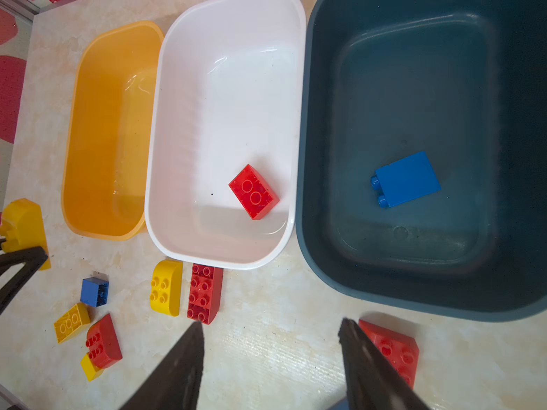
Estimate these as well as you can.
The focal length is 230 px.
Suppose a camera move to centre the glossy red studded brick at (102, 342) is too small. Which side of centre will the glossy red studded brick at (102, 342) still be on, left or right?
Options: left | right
left
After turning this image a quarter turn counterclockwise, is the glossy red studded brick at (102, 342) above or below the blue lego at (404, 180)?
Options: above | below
below
